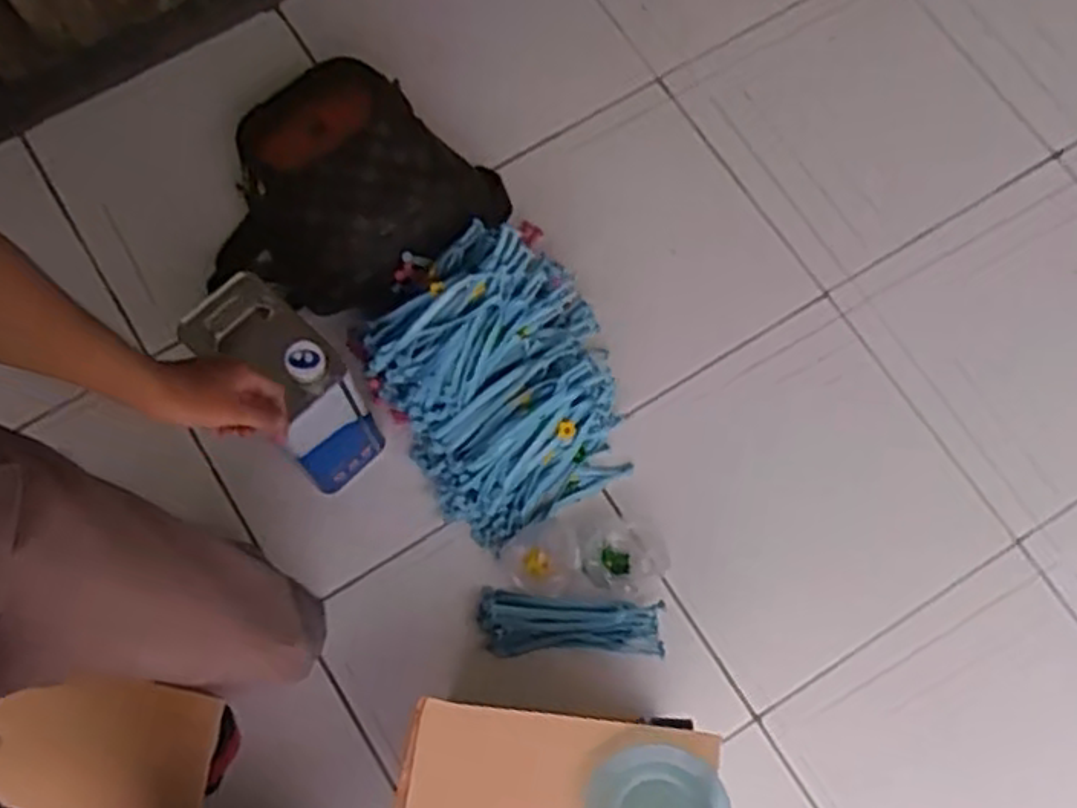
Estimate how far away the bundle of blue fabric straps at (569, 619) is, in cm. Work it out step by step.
Endpoints: (475, 620), (662, 639)
Physical span: about 22.2 cm
Apparent span = sqrt((662 - 475)^2 + (639 - 620)^2) = 188 px
Focal length: about 970 px
Depth = focal length * physical span / apparent span = 970 * 22.2 / 188 = 114.5 cm
